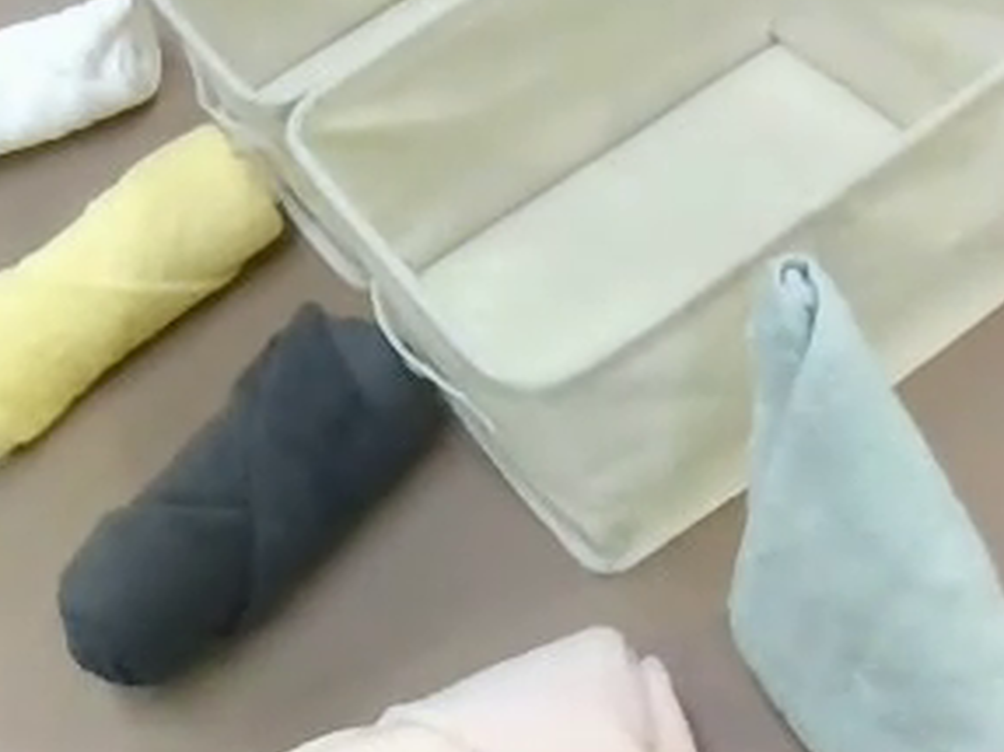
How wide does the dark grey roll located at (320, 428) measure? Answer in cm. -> 8.2
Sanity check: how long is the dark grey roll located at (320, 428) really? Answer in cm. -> 20.1
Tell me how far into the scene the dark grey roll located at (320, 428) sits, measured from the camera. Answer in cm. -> 57.0
